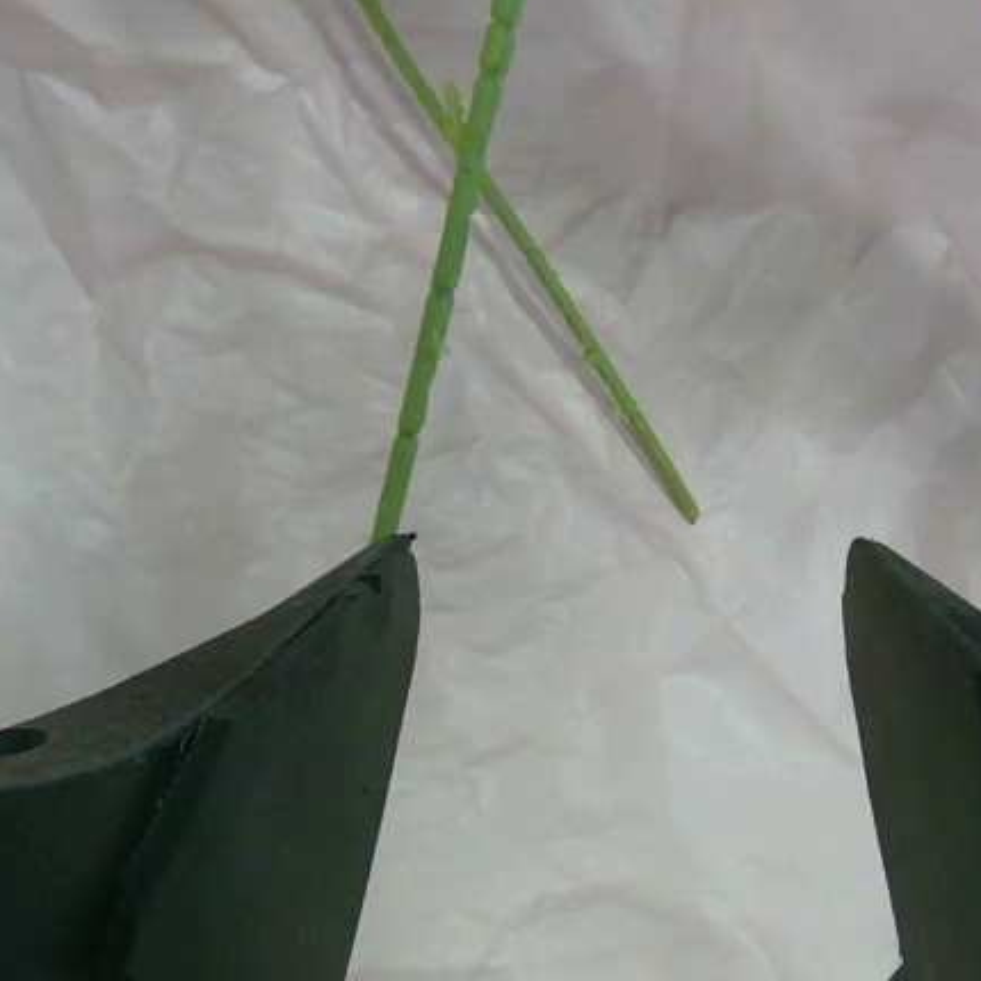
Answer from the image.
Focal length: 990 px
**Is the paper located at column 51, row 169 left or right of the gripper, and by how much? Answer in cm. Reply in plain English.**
The lateral offset of the paper located at column 51, row 169 from the gripper fingertips is 13.4 cm left.

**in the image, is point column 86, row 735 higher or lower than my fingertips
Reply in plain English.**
In the image, point column 86, row 735 appears lower than the fingertips.

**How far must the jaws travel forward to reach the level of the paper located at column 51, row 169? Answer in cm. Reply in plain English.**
Along the gripper's pointing direction, the paper located at column 51, row 169 lies ahead of the fingertips by 11.0 cm.

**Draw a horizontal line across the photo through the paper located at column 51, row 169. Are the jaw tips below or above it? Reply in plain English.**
In the photo, the jaw tips are below the paper located at column 51, row 169.

